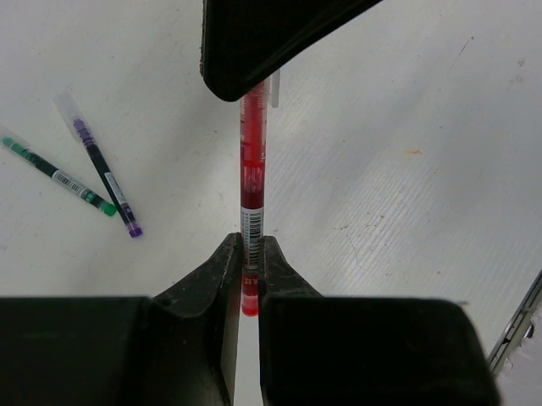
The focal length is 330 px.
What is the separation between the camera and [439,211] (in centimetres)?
28.1

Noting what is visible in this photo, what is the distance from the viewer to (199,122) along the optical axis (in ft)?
0.944

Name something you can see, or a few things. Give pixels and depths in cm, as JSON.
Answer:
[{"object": "purple pen", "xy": [102, 173], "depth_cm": 27.5}, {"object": "red pen", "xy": [252, 169], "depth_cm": 13.0}, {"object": "green pen", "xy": [59, 178], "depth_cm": 27.2}]

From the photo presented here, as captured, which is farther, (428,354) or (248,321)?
(248,321)

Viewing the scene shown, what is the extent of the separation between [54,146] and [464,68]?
14.48 inches

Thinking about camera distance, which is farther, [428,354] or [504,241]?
[504,241]

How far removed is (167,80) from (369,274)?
0.791ft

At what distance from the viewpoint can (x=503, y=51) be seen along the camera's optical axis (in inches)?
11.67

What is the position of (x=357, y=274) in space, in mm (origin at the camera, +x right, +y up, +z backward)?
(77, -57, -275)

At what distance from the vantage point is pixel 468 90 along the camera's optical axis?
0.292m

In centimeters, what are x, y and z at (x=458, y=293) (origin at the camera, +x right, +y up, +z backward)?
(16.1, -7.2, -27.3)

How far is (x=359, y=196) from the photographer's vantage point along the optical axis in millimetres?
282

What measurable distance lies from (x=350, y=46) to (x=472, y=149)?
14.1cm

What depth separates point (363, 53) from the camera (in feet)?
0.970

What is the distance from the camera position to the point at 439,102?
0.291 m

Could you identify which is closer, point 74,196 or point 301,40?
point 301,40

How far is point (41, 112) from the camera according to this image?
28.8 cm
